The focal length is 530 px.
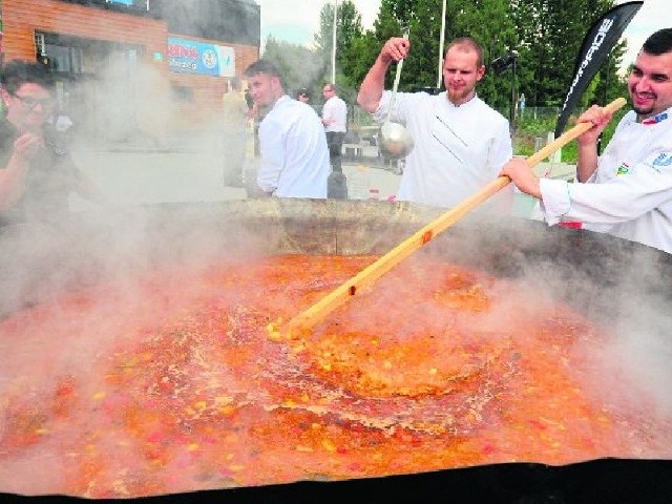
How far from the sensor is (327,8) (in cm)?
1741

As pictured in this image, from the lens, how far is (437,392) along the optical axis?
179 cm

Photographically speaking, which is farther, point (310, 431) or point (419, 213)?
point (419, 213)

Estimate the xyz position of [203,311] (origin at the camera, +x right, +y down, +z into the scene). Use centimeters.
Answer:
(-60, 27, 239)

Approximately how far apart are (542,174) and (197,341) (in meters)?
9.41

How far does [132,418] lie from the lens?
1589 millimetres

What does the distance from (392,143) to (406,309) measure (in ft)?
5.68

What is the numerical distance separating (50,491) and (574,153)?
17.0m

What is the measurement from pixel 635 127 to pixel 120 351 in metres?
2.53

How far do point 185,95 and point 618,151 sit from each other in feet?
50.4

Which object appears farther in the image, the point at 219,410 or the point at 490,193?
the point at 490,193

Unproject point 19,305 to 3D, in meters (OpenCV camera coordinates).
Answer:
(-1.40, 0.24, 2.35)

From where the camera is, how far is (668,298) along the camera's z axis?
2010 mm

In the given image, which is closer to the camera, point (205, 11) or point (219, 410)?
point (219, 410)

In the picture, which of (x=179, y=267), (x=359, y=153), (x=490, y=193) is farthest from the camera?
(x=359, y=153)

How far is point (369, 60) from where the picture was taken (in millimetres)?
29062

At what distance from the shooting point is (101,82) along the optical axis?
14242 mm

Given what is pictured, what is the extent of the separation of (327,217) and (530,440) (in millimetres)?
1912

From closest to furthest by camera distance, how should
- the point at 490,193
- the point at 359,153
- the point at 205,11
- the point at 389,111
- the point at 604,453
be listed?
1. the point at 604,453
2. the point at 490,193
3. the point at 389,111
4. the point at 205,11
5. the point at 359,153

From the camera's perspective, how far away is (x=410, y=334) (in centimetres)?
220

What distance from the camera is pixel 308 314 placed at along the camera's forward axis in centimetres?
209

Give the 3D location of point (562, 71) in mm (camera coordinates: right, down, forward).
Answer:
(13943, -11096, 32656)

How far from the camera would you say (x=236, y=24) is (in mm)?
12414
